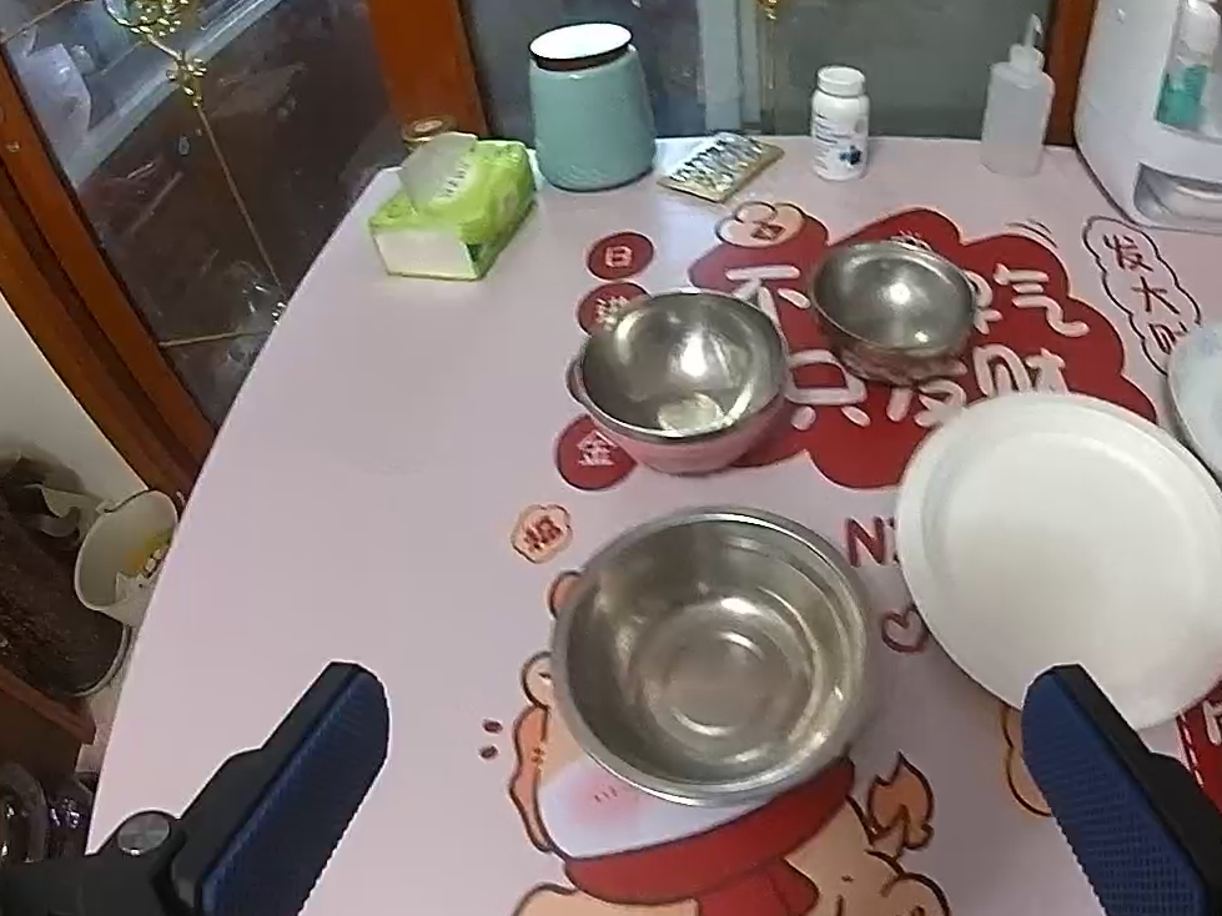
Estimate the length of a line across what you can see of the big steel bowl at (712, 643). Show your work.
Real size: about 14.8 cm
Opposite edges: (551, 665), (867, 646)
Size in pixels = sqrt((867 - 551)^2 + (665 - 646)^2) = 317 px
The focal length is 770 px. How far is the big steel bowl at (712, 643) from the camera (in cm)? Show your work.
Distance = focal length * real size / size in pixels = 770 * 14.8 / 317 = 35.9 cm
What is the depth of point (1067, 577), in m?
0.408
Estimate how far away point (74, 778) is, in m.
0.963
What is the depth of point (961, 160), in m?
0.693
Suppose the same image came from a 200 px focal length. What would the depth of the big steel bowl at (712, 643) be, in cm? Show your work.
Distance = focal length * real size / size in pixels = 200 * 14.8 / 317 = 9.3 cm
